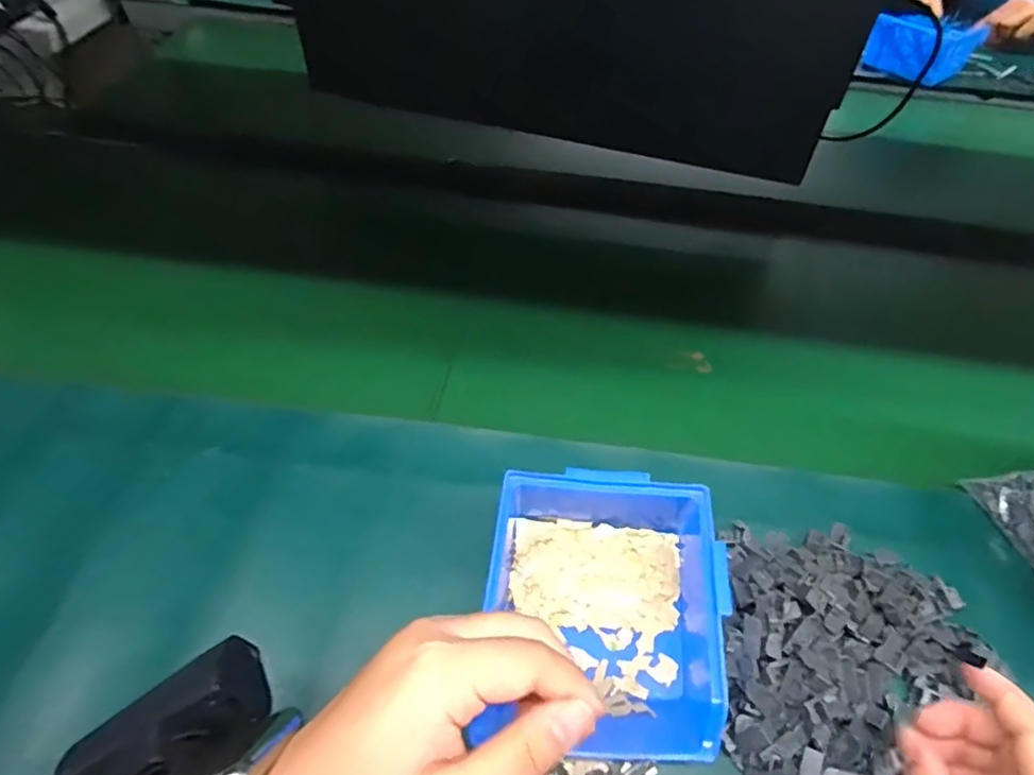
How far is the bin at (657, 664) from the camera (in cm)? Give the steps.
Edge pixels: (606, 470), (608, 761)
Physical span ≈ 16.5 cm
Span in the image = √((608 - 606)² + (761 - 470)²) = 291 px
Focal length ≈ 600 px
Depth = focal length · physical span / span in the image = 600 · 16.5 / 291 = 34.0 cm
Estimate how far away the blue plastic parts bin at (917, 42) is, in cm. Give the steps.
Edge pixels: (871, 30), (982, 45)
Physical span ≈ 16.2 cm
Span in the image = √((982 - 871)² + (45 - 30)²) = 112 px
Depth = focal length · physical span / span in the image = 600 · 16.2 / 112 = 86.8 cm
